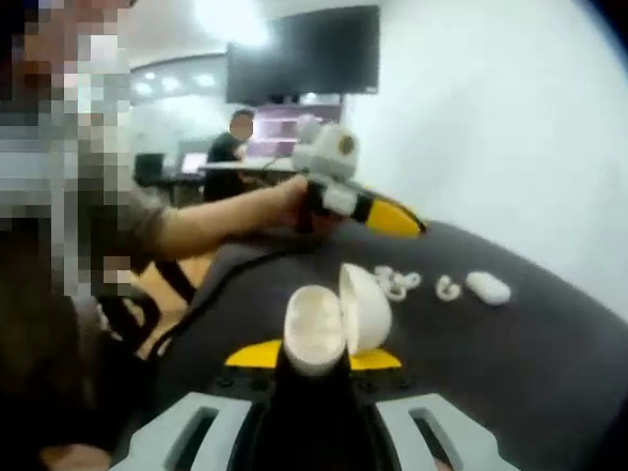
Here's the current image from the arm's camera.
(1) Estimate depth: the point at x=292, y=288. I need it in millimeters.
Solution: 195
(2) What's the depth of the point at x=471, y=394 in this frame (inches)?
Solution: 3.2
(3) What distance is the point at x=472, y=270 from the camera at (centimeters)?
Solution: 28.4
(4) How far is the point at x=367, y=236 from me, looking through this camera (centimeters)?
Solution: 40.7
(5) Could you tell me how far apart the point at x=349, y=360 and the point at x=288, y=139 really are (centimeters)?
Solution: 77.6
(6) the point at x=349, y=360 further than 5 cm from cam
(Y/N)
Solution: Y.
